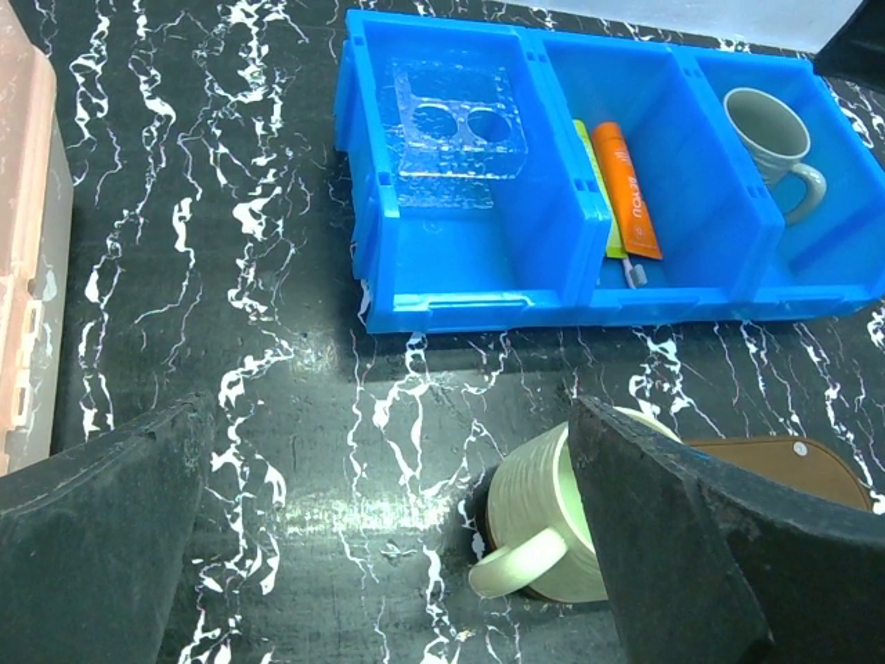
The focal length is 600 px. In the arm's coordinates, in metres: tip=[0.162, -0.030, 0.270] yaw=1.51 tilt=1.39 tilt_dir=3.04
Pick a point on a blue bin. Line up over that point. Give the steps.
Blue bin: pixel (480, 234)
Spot straight below the gripper: (301, 565)
Gap right in the image: about 0.133 m
Gap up in the image: about 0.276 m
Image right, in the arm's axes = (cos(yaw), sin(yaw)) = (cos(1.51), sin(1.51)) = (0.061, 0.998)
Image up, in the arm's axes = (-sin(yaw), cos(yaw)) = (-0.998, 0.061)
Move = gap right * image right + gap up * image up = 0.133 * (0.061, 0.998) + 0.276 * (-0.998, 0.061) = (-0.267, 0.150) m
New position = tip + move = (0.162, -0.030) + (-0.267, 0.150) = (-0.105, 0.120) m
Length of the move = sqrt((-0.267)^2 + 0.150^2) = 0.306 m
Lined up already (within 0.02 m)? 0.306 >= 0.02, so no
